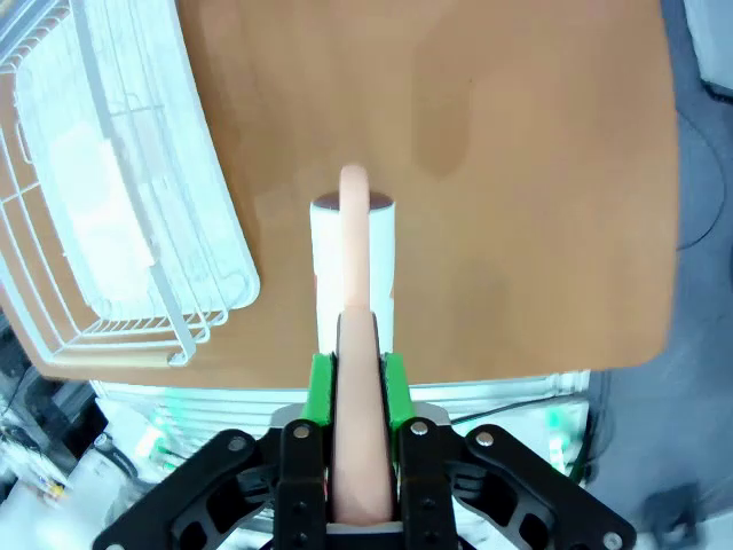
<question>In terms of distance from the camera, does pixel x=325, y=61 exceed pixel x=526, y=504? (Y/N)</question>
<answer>Y</answer>
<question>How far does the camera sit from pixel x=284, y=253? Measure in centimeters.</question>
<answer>approx. 43.6 centimeters</answer>
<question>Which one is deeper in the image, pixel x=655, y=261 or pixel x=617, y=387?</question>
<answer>pixel x=617, y=387</answer>
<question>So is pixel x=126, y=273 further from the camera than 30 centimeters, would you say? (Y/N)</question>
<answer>Y</answer>
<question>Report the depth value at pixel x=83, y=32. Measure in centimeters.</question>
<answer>approx. 23.9 centimeters</answer>
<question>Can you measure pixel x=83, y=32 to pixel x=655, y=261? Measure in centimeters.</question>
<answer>approx. 55.8 centimeters</answer>
